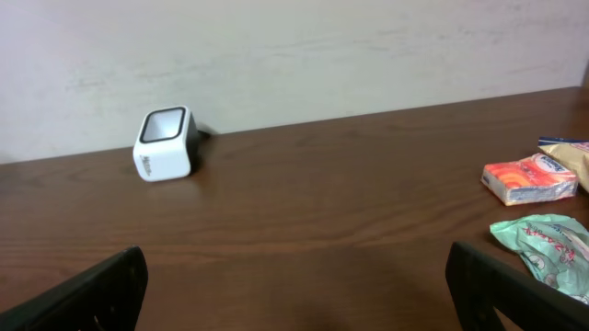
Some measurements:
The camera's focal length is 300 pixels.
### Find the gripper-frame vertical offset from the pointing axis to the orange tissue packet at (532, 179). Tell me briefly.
You'd move 86 millimeters down.

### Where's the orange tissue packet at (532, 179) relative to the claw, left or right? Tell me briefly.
From what I can see, right.

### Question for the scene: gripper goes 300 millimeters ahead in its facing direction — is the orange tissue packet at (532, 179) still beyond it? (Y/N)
N.

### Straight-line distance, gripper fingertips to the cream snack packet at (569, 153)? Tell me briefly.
About 422 millimeters from the cream snack packet at (569, 153).

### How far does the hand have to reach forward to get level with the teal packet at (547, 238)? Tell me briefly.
Estimated 136 millimeters.

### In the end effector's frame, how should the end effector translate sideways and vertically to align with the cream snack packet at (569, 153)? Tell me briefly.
You'd move 329 millimeters right and 63 millimeters down.

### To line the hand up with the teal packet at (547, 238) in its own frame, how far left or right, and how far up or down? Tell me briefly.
Go 220 millimeters right and 94 millimeters down.

